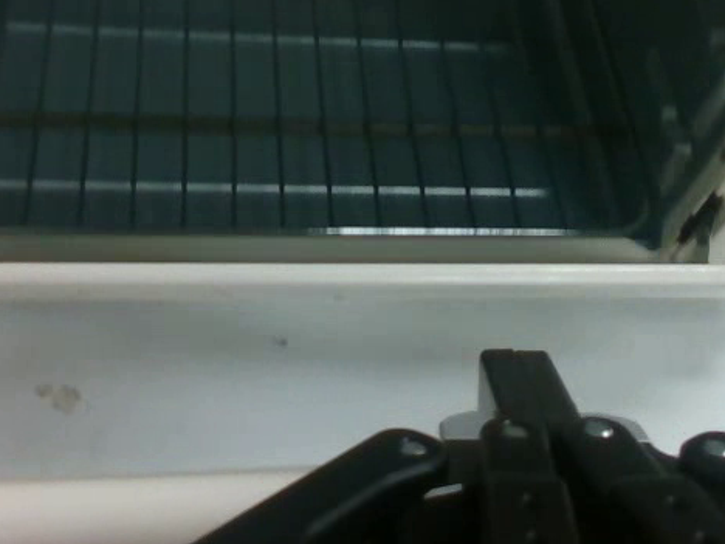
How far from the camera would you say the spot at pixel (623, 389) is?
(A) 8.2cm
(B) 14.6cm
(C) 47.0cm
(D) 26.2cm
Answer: (C)
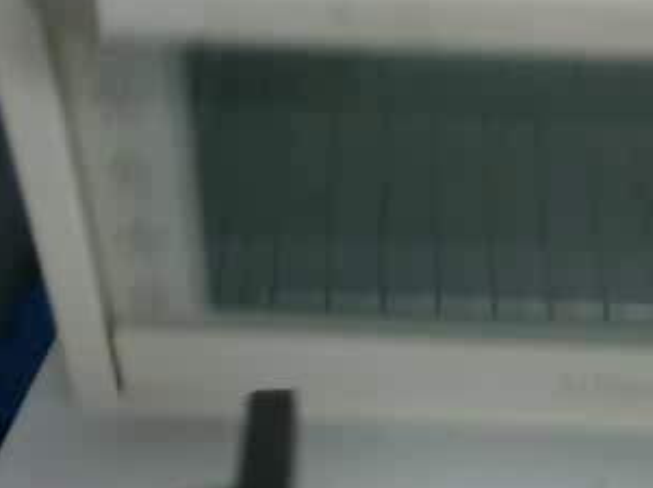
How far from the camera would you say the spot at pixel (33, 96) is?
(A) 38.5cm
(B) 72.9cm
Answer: (A)
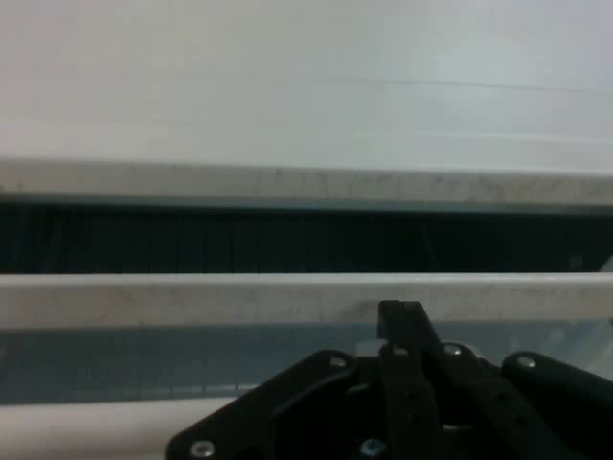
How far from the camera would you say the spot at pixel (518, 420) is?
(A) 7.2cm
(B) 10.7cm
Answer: (B)
